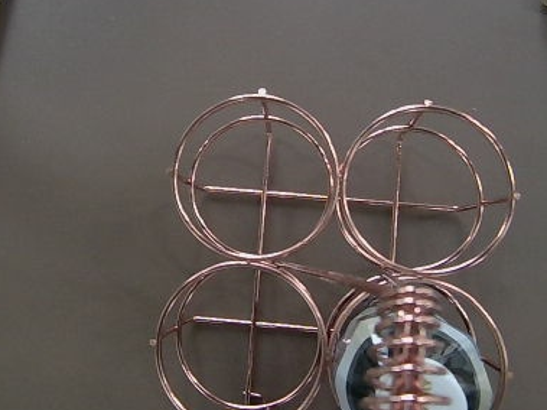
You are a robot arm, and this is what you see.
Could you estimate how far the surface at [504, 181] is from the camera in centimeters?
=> 46.0 centimeters
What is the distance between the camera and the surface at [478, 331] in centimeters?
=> 45.4 centimeters
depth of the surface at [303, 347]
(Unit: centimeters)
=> 45.5 centimeters
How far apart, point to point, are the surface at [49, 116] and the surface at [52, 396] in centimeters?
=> 19.3 centimeters
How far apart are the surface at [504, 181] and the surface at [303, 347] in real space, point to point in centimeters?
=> 17.5 centimeters
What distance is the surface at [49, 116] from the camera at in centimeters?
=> 46.7 centimeters
